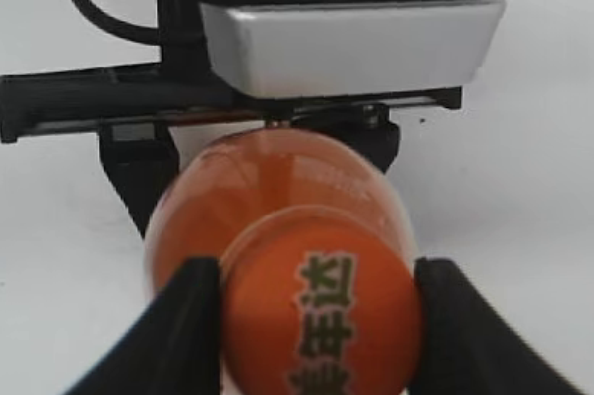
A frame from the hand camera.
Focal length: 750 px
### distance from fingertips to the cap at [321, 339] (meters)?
0.017

